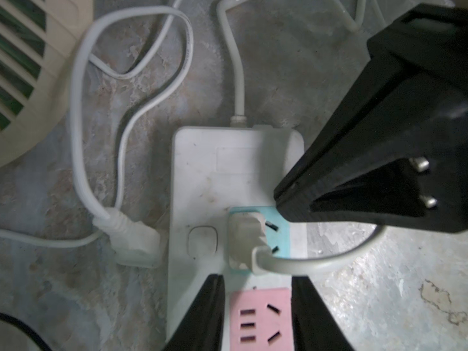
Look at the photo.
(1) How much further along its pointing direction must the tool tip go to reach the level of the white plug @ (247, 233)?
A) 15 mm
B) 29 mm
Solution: A
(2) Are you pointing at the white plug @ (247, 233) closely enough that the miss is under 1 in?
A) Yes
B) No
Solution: A
